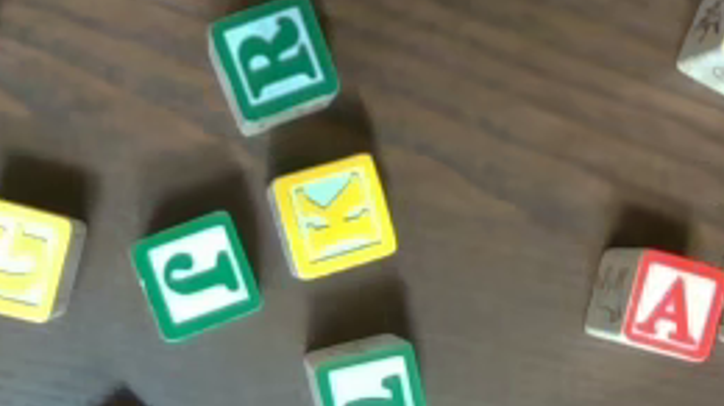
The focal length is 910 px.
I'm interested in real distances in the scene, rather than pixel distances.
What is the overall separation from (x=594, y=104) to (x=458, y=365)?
0.097m

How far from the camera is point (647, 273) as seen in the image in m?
0.274

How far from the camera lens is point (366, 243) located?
0.261 metres

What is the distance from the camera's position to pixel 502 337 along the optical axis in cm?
29.7

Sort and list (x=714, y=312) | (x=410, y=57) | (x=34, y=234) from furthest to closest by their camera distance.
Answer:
(x=410, y=57), (x=714, y=312), (x=34, y=234)

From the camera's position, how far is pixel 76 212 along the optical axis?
0.912ft

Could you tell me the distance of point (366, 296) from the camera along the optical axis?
0.953 feet

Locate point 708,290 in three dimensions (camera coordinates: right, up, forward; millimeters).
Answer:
(106, -27, 277)

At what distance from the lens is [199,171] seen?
0.284 m

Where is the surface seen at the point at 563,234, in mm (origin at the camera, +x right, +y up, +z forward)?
(67, -11, 302)

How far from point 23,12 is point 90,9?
2.0 centimetres

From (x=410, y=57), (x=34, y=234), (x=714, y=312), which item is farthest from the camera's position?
(x=410, y=57)

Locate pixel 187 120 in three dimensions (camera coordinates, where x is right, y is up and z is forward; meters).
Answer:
(-0.054, 0.025, 0.285)

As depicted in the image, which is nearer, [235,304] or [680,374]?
[235,304]

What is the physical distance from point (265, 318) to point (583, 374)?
0.353ft

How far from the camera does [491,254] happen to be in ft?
0.976

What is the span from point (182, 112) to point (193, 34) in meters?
0.024

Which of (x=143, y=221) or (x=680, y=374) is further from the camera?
(x=680, y=374)

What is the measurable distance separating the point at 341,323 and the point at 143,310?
0.062 m

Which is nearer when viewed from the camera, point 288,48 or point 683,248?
point 288,48

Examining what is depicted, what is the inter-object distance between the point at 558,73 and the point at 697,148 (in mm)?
55

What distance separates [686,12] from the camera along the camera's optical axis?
1.025 ft

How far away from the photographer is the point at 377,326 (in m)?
0.291
